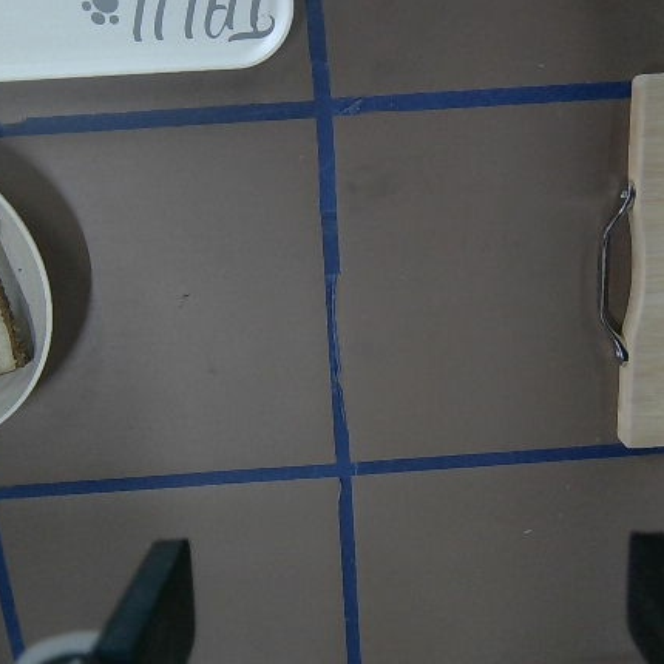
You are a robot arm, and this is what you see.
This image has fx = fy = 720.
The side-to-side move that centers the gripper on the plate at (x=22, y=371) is 0.217 metres to the left.
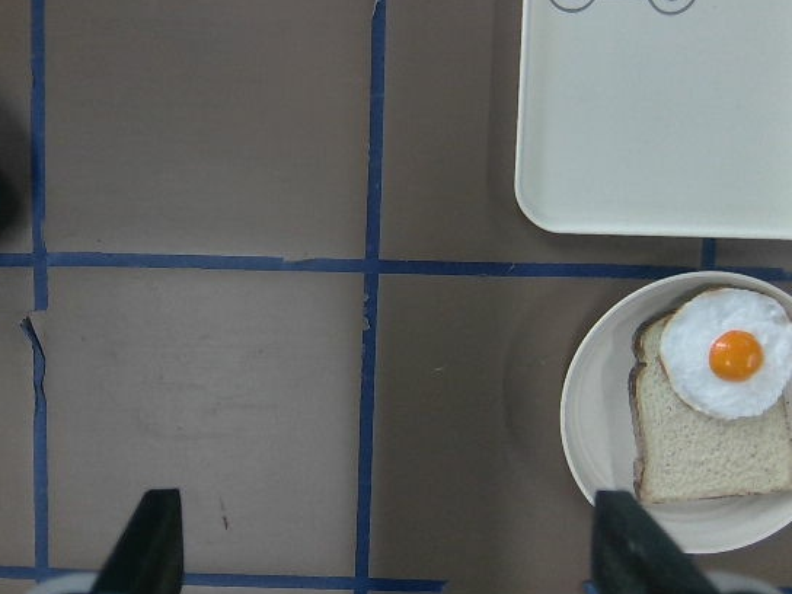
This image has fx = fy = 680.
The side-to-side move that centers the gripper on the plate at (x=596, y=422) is 0.176 metres to the right.
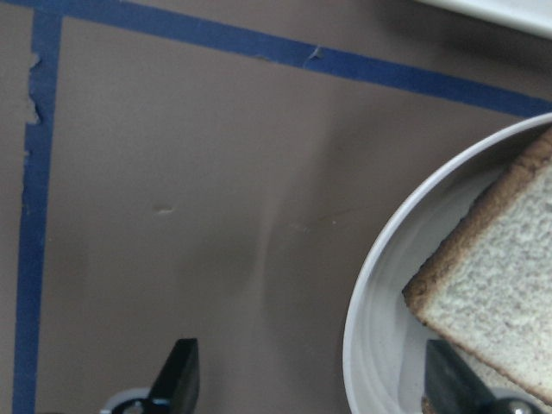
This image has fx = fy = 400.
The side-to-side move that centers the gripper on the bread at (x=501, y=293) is 0.079 metres to the right.
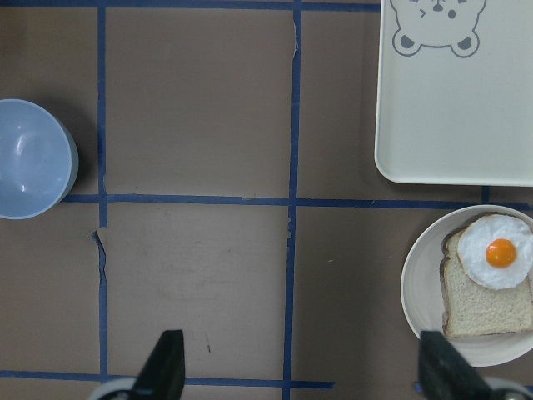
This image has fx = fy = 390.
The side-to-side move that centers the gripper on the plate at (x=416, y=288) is 0.170 metres to the right.
